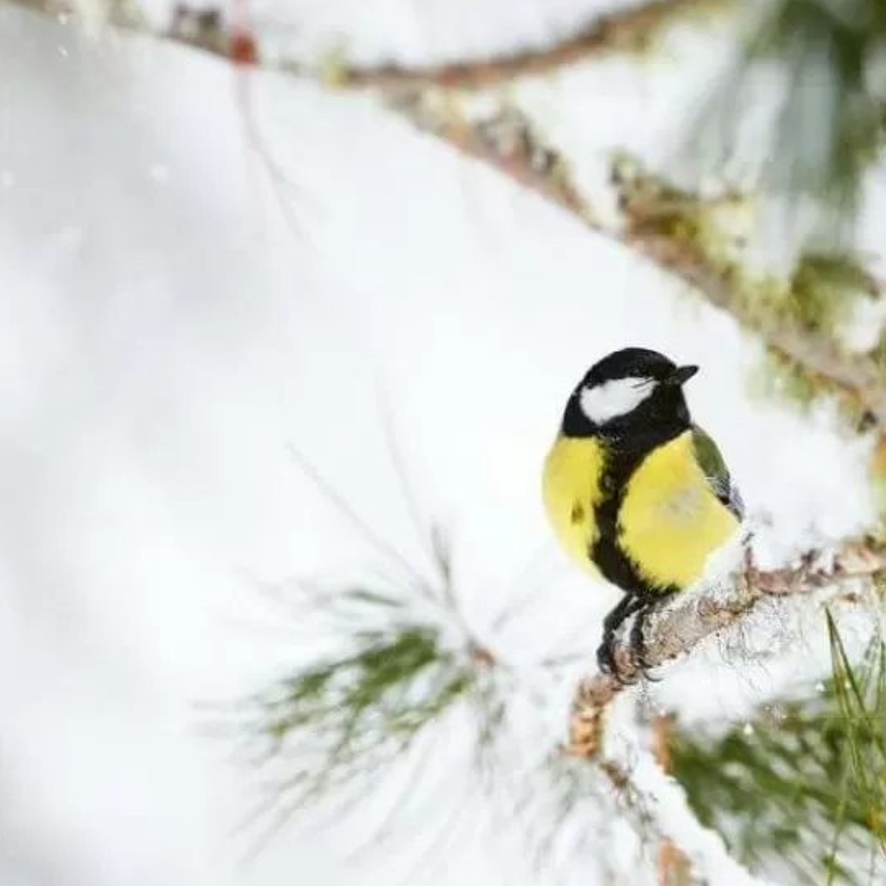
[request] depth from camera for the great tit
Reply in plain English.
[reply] Maybe 59.9 cm.
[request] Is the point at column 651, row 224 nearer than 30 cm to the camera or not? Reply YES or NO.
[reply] NO
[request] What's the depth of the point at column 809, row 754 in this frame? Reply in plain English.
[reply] It's about 58.3 cm away.
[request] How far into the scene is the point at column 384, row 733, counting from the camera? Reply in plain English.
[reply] 58.9 cm or so.
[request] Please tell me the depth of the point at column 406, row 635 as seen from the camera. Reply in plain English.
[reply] 58.8 cm from the camera.
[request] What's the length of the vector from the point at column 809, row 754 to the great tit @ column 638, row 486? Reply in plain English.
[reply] roughly 10.0 cm
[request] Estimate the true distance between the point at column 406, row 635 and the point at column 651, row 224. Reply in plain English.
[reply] Approximately 22.0 cm.
